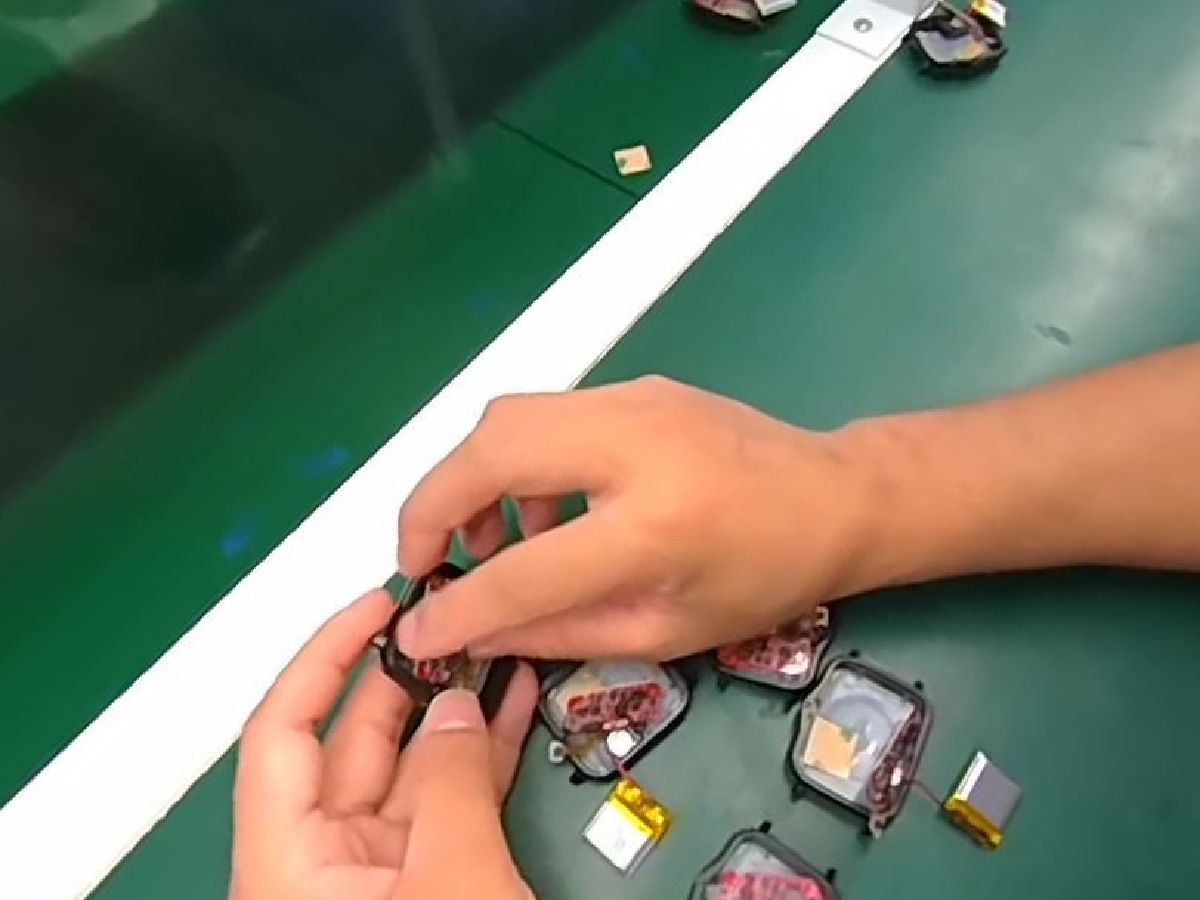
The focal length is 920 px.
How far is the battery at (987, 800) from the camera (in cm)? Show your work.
Edges: (1002, 770), (964, 830)
Real size ≈ 2.2 cm
Size in the image = sqrt((1002 - 964)^2 + (830 - 770)^2) = 71 px
Distance from the camera = focal length * real size / size in the image = 920 * 2.2 / 71 = 28.5 cm
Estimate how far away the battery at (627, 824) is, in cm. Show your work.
Edges: (651, 795), (600, 855)
Real size ≈ 2.4 cm
Size in the image = sqrt((651 - 600)^2 + (855 - 795)^2) = 79 px
Distance from the camera = focal length * real size / size in the image = 920 * 2.4 / 79 = 27.9 cm
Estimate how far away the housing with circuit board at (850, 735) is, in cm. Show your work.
Edges: (890, 673), (831, 801)
Real size ≈ 4.5 cm
Size in the image = sqrt((890 - 831)^2 + (801 - 673)^2) = 141 px
Distance from the camera = focal length * real size / size in the image = 920 * 4.5 / 141 = 29.4 cm
